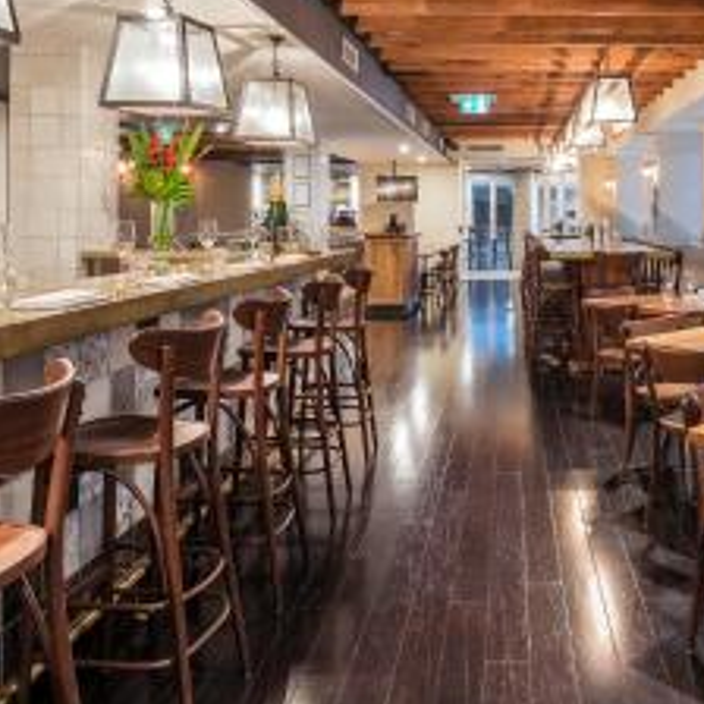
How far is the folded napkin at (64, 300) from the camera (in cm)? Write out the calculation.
Opposite edges: (10, 308), (101, 292)
True size ~ 28.4 cm
Size in the image = sqrt((101 - 10)**2 + (308 - 292)**2) = 92 px
Focal length ~ 930 px
Distance from the camera = focal length * true size / size in the image = 930 * 28.4 / 92 = 287.1 cm
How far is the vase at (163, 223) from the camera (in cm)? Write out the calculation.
Opposite edges: (163, 201), (161, 251)
True size ~ 26.2 cm
Size in the image = sqrt((163 - 161)**2 + (251 - 201)**2) = 50 px
Distance from the camera = focal length * true size / size in the image = 930 * 26.2 / 50 = 487.3 cm
